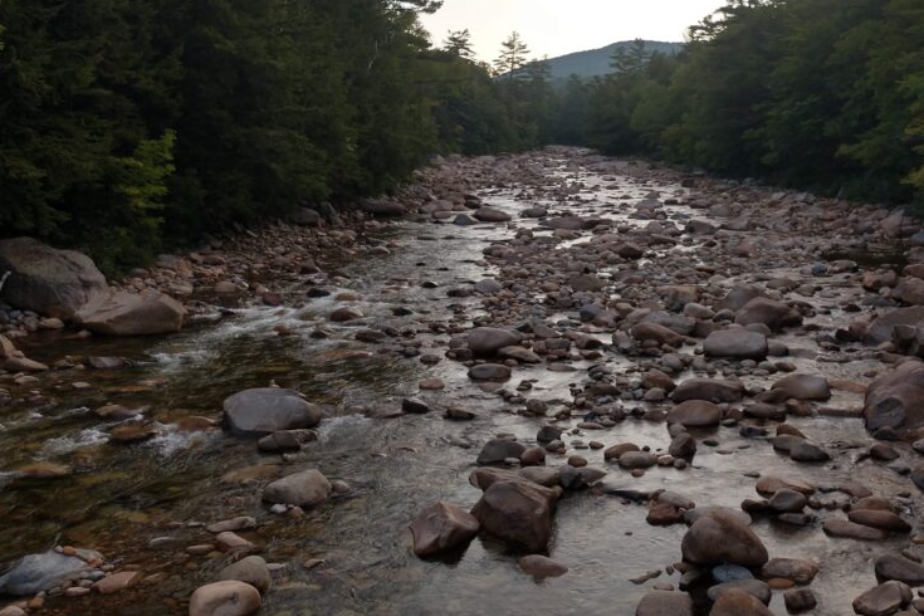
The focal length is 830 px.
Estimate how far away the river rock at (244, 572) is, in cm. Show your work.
Endpoints: (222, 569), (270, 584)
Actual size ≈ 34.1 cm
Apparent size = √((270 − 222)² + (584 − 569)²) = 50 px
Depth = focal length × actual size ÷ apparent size = 830 × 34.1 ÷ 50 = 566.1 cm
